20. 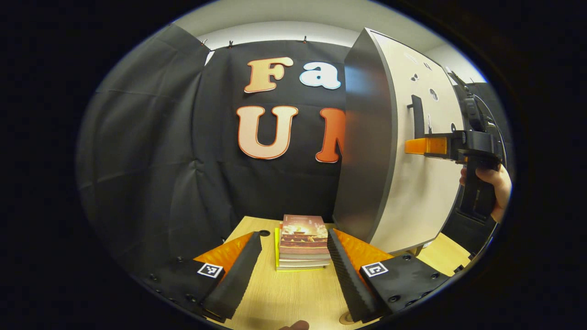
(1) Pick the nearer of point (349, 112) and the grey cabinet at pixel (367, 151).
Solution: The grey cabinet at pixel (367, 151)
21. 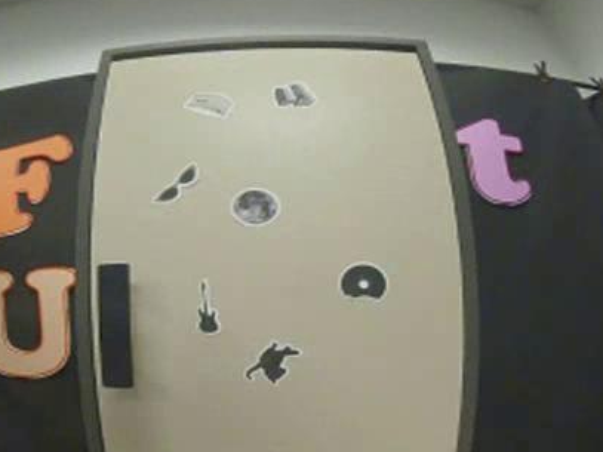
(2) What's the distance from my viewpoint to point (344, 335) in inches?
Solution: ~16.7 inches
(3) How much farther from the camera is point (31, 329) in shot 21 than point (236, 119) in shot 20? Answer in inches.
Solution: 6.9 inches
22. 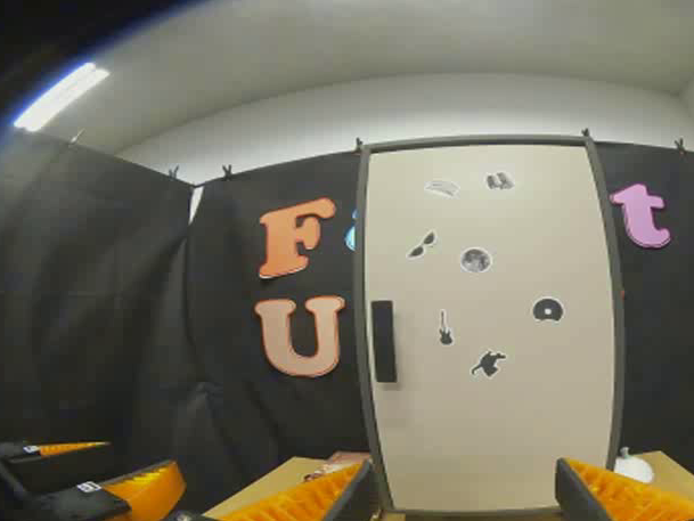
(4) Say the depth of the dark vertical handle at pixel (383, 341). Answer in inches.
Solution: ~20.1 inches
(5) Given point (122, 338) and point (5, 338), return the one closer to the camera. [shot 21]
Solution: Point (122, 338)
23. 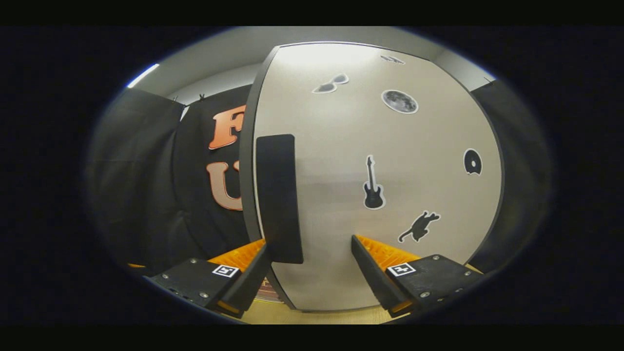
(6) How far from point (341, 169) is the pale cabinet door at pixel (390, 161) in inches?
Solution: ~2.0 inches
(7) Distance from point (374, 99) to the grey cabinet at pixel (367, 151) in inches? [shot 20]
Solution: ~6.7 inches
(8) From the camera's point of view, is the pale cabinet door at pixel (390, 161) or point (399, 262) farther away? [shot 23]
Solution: The pale cabinet door at pixel (390, 161)
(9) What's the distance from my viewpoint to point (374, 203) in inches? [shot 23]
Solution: ~5.5 inches
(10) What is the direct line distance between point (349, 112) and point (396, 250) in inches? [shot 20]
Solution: ~23.4 inches
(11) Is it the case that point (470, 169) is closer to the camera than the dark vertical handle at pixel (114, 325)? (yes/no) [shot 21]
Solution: No
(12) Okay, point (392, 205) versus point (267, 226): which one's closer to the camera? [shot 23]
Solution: Point (267, 226)
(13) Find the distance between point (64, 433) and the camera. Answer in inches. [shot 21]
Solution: ~34.1 inches
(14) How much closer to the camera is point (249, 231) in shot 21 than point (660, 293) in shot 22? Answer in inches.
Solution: 13.1 inches
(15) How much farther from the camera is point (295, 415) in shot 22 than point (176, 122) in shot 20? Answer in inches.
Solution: 21.5 inches
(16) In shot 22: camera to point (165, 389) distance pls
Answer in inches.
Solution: ~41.1 inches
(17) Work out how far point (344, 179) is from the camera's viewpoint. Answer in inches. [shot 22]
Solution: ~46.8 inches
